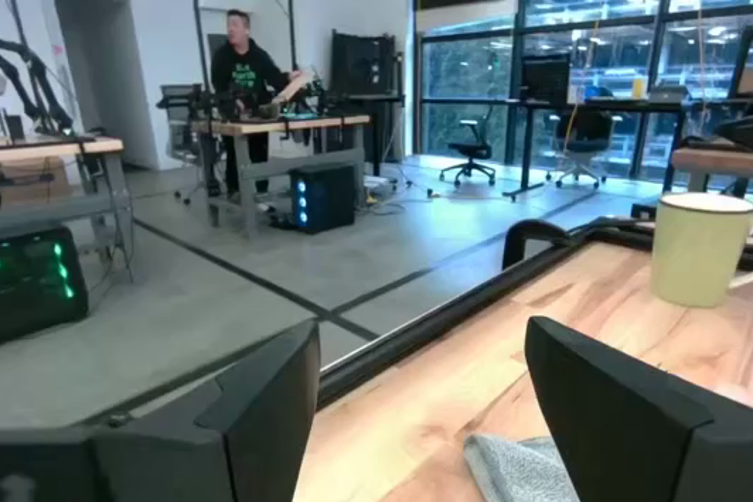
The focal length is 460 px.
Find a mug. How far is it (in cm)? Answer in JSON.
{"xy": [705, 221], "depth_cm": 49.4}
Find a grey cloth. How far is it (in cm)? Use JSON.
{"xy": [520, 473], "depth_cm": 28.1}
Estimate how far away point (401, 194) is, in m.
4.774
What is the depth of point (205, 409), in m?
0.064
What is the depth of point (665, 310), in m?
0.532
